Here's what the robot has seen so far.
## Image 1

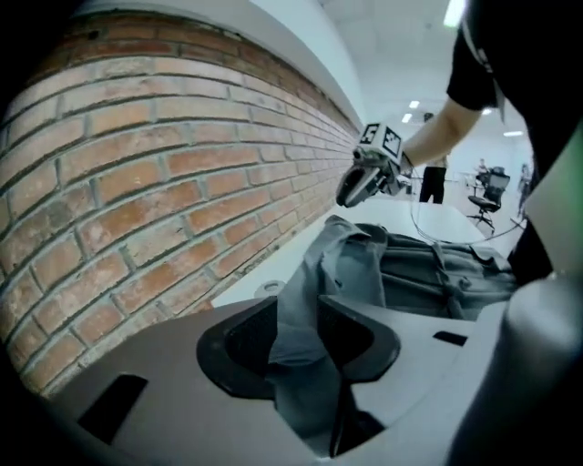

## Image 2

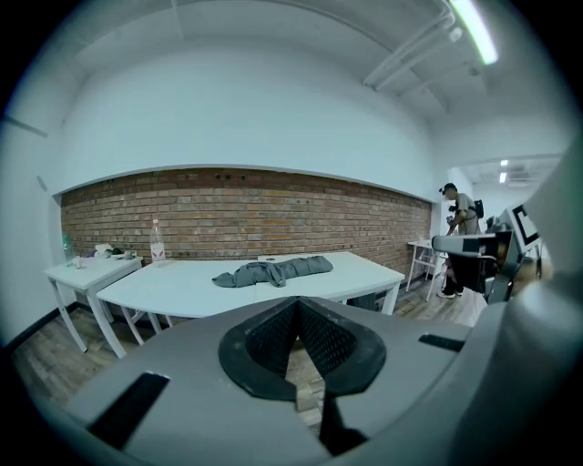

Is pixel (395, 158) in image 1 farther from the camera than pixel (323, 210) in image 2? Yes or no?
No

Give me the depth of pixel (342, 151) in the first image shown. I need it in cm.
Around 101.4 cm

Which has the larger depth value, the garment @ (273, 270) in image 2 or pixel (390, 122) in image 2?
Pixel (390, 122) in image 2

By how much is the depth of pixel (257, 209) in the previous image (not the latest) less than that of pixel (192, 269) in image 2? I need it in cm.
34.9 cm

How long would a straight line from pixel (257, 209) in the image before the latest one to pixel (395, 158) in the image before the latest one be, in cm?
Around 35.1 cm

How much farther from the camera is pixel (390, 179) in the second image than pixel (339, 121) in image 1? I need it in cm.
33.0 cm

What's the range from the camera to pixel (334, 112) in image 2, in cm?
Around 99.9 cm

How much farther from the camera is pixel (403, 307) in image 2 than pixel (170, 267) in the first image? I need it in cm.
112.4 cm

